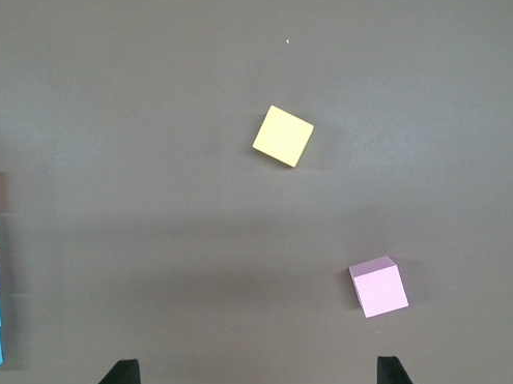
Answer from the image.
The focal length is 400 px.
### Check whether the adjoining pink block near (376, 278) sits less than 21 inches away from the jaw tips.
Yes

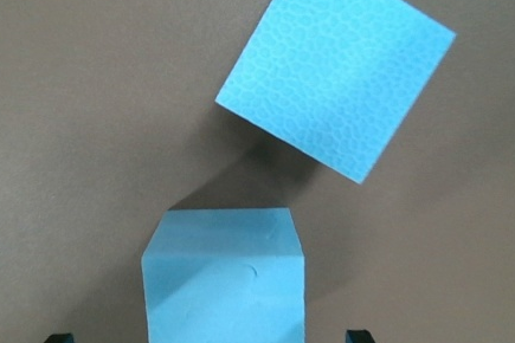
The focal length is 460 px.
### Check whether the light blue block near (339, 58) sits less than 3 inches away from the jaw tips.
No

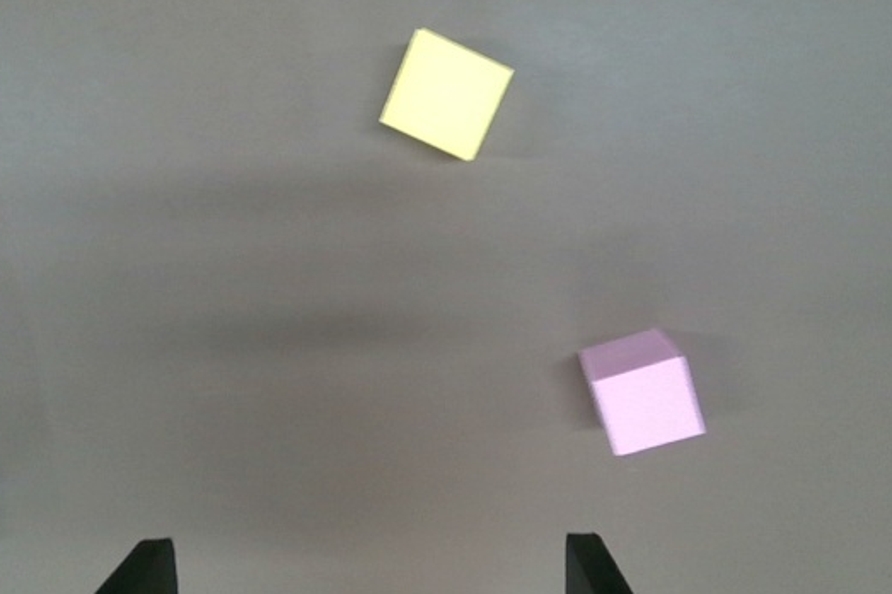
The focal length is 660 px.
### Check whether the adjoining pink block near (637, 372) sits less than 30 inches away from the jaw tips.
Yes

